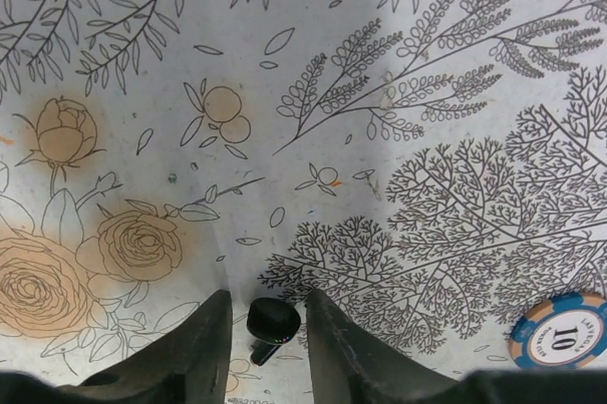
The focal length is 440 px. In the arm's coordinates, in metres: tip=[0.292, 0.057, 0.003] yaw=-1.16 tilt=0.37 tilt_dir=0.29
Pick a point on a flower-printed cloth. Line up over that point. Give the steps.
Flower-printed cloth: pixel (443, 150)
Going straight down, the gripper lands at: (268, 298)
Error right in the picture ≈ 0.053 m
Error up in the picture ≈ 0.051 m
Picture right, in the arm's axes = (cos(yaw), sin(yaw)) = (cos(-1.16), sin(-1.16)) = (0.399, -0.917)
Picture up, in the arm's axes = (-sin(yaw), cos(yaw)) = (0.917, 0.399)
Move = error right × picture right + error up × picture up = 0.053 × (0.399, -0.917) + 0.051 × (0.917, 0.399) = (0.068, -0.028) m
New position = tip + move = (0.292, 0.057) + (0.068, -0.028) = (0.360, 0.029) m
Length of the move = √(0.068² + (-0.028)²) = 0.074 m
Lined up already (within 0.02 m)? 0.074 ≥ 0.02, so no
